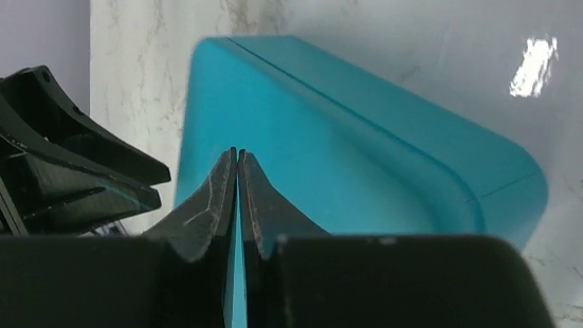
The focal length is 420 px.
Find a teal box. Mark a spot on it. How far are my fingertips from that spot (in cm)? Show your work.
Where the fingertips would meet: at (237, 161), depth ≈ 14.9 cm
Teal box: at (372, 160), depth ≈ 14.8 cm
Ahead = object depth − fingertip depth = 14.8 − 14.9 = -0.1 cm
Right of the fingertips ≈ 4.9 cm
Down from the fingertips ≈ 0.0 cm
Total distance = √(ahead² + right² + down²) = √((-0.1)² + 4.9² + 0.0²) = 4.9 cm
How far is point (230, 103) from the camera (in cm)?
22.3
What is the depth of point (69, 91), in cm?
75.2
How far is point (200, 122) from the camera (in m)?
0.255
